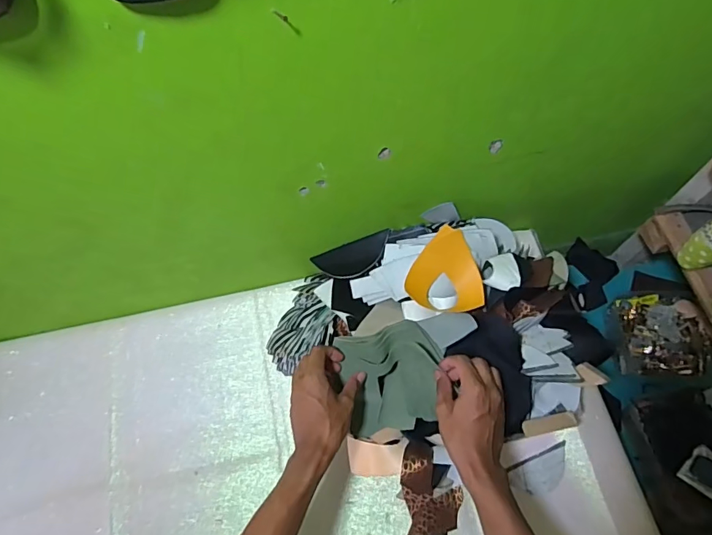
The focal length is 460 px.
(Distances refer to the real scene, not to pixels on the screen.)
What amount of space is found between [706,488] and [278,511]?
2.263ft

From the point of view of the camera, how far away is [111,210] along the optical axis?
0.570 metres

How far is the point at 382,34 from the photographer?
39.5 cm

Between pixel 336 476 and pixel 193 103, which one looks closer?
pixel 193 103

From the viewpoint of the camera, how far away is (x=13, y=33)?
331 mm

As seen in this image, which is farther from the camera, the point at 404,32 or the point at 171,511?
the point at 171,511

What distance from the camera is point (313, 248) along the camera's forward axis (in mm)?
745

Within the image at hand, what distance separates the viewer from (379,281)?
2.140 feet

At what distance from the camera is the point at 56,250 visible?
628 millimetres

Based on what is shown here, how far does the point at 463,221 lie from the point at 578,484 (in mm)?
429

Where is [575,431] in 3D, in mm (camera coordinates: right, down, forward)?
(339, 252, 699)

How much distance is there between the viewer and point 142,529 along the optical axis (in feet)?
2.201

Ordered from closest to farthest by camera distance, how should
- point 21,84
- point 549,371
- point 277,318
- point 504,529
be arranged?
point 21,84 < point 504,529 < point 549,371 < point 277,318

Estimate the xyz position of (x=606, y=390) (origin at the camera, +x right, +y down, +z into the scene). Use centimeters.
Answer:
(46.8, 22.9, 84.5)

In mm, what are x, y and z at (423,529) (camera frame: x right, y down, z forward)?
(97, 373, 649)

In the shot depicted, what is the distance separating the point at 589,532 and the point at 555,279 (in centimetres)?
36.5

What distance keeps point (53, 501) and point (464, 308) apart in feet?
2.215

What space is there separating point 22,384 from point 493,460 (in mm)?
745

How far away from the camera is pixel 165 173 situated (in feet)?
1.742

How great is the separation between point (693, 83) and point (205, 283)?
756mm

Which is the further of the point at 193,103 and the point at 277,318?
the point at 277,318

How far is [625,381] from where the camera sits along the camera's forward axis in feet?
2.747

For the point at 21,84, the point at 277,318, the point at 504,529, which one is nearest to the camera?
the point at 21,84
